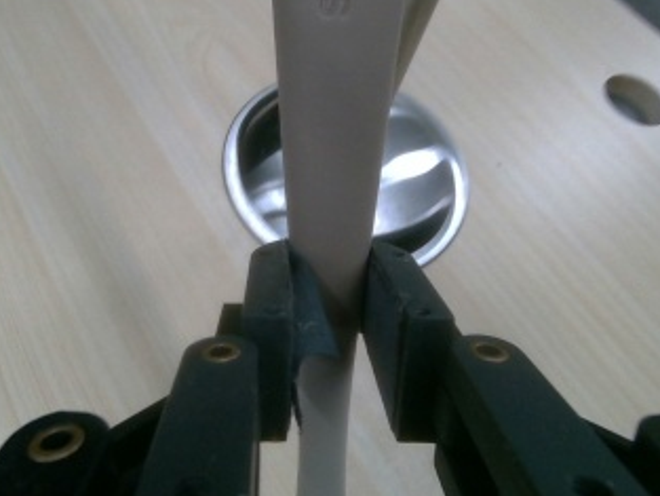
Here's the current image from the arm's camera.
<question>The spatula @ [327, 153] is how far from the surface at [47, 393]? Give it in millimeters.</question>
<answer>Looks like 188 millimetres.</answer>
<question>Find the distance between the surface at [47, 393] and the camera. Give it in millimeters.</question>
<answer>I'd estimate 192 millimetres.</answer>
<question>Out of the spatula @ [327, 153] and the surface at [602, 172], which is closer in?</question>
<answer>Looks like the spatula @ [327, 153].</answer>
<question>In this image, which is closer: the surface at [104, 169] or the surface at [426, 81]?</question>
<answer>It's the surface at [104, 169].</answer>
